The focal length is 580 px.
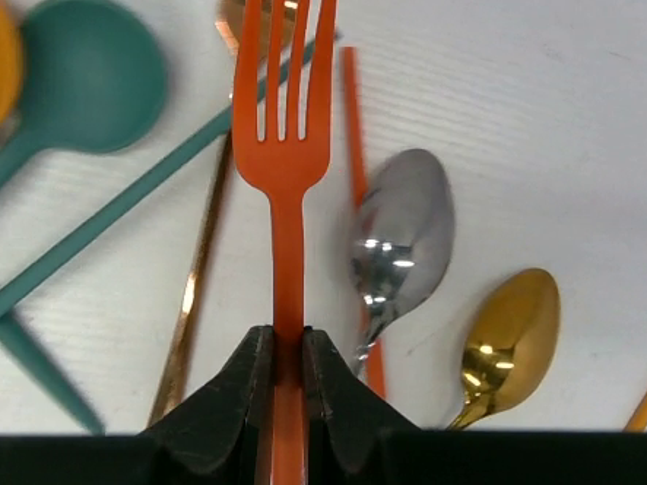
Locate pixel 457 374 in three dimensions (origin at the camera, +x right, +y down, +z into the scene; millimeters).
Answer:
(50, 49, 216)

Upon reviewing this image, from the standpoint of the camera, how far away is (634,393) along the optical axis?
9.30 inches

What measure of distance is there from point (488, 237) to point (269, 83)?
0.337ft

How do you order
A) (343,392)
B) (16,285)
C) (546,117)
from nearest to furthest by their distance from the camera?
1. (343,392)
2. (16,285)
3. (546,117)

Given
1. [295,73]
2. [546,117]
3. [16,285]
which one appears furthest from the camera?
[546,117]

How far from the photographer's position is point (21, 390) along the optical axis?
0.18 metres

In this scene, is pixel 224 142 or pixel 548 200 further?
pixel 548 200

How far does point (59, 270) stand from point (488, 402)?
0.15 meters

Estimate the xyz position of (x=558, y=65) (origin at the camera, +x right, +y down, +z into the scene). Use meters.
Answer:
(0.075, -0.057, 0.190)

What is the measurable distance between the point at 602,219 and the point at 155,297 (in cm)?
15.7

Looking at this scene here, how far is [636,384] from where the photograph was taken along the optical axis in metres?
0.23

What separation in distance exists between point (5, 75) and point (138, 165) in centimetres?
4.3

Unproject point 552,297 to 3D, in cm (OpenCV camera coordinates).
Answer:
(8.1, 1.9, 20.7)

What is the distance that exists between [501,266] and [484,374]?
0.04 metres

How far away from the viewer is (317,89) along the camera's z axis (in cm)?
13.6

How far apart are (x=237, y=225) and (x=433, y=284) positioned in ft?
0.22

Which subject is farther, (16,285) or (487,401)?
(487,401)

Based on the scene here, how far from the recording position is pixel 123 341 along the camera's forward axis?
185 mm

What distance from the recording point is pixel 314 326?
0.20 m

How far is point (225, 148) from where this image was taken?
0.569ft

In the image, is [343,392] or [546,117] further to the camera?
[546,117]

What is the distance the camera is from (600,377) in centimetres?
23.1

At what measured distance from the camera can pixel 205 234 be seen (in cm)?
17.9
